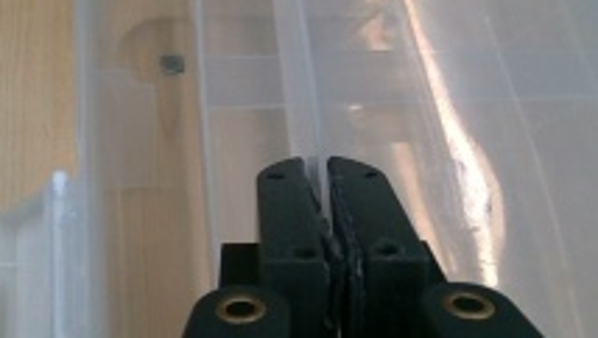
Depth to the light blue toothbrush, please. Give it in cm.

no light blue toothbrush visible

